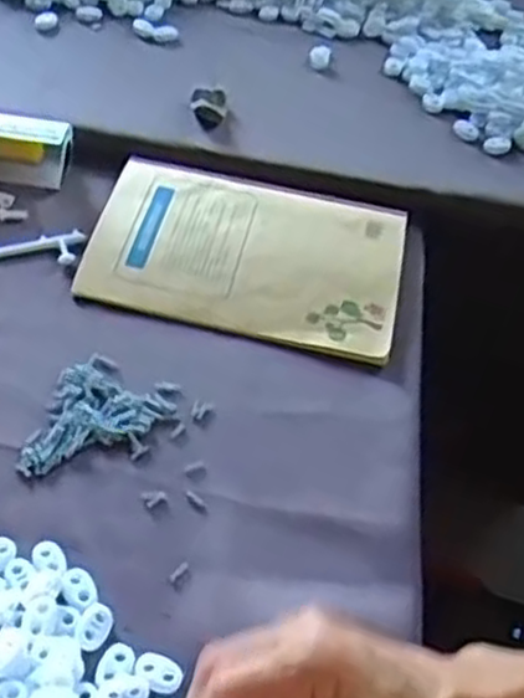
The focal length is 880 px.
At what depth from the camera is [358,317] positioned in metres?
0.580

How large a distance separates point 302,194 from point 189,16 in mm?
271

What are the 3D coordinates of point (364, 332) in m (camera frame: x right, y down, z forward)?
(0.066, -0.011, 0.573)

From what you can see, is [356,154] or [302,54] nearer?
[356,154]

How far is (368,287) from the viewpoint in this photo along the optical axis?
0.594m

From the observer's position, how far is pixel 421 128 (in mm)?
726

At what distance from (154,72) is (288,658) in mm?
560

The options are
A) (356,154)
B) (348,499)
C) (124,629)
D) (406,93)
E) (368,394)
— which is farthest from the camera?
(406,93)

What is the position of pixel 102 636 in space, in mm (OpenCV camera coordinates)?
(-76, 136, 415)

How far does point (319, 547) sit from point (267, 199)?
0.275 metres

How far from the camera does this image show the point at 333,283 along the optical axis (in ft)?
1.956

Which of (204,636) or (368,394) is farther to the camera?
(368,394)

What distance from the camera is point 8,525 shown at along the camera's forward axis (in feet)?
1.486

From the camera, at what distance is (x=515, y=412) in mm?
948

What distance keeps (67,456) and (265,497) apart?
11.2 centimetres

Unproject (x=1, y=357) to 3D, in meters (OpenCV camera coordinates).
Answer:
(-0.161, 0.005, 0.534)

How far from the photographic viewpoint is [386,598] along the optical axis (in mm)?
456

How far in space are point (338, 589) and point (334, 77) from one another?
0.479 meters

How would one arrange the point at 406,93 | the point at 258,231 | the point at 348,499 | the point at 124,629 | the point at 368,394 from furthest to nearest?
1. the point at 406,93
2. the point at 258,231
3. the point at 368,394
4. the point at 348,499
5. the point at 124,629

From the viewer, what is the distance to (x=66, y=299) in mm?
569

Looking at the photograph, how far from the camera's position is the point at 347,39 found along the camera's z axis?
32.34 inches

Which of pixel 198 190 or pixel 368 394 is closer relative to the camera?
pixel 368 394

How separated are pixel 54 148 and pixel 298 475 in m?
0.319
